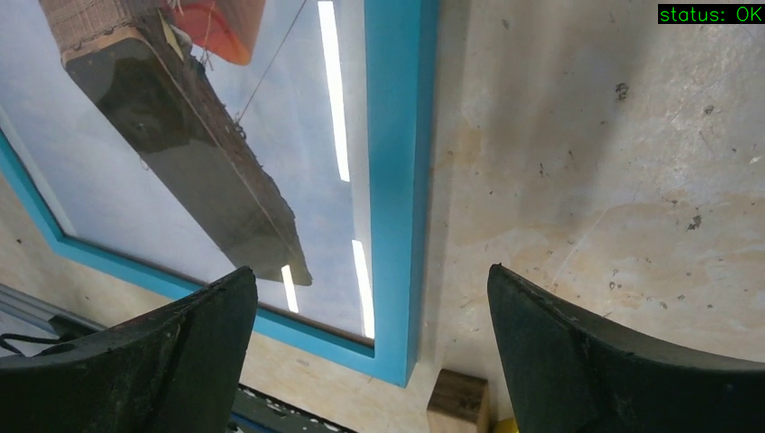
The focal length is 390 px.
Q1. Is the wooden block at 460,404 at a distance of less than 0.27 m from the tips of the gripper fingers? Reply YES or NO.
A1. YES

